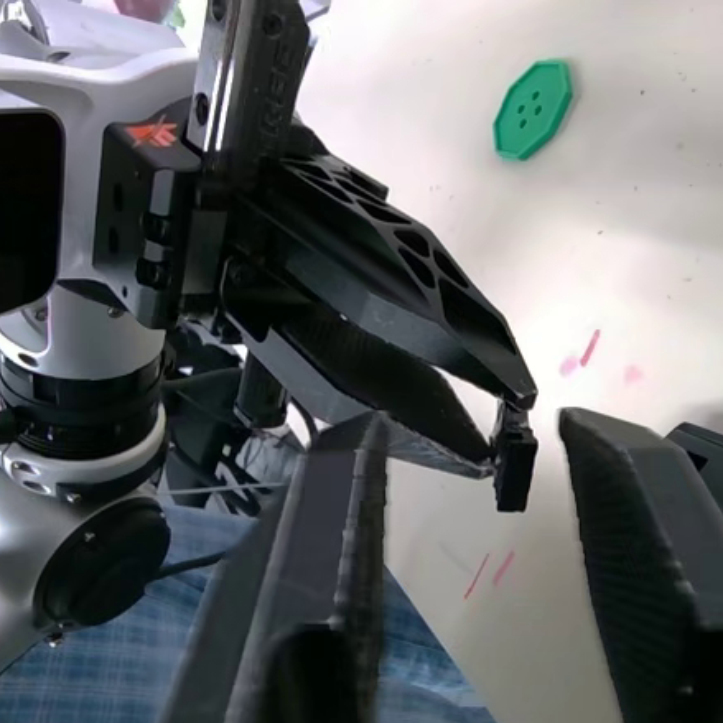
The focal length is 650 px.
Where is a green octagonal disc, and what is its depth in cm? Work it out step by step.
Pixel: (536, 102)
Edges: (509, 156), (558, 59)
Size in the image = √((558 - 509)² + (156 - 59)²) = 109 px
Physical size ≈ 4.5 cm
Depth = focal length · physical size / size in the image = 650 · 4.5 / 109 = 26.8 cm
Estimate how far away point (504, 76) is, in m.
0.320
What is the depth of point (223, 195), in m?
0.132
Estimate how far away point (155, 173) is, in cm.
12.4
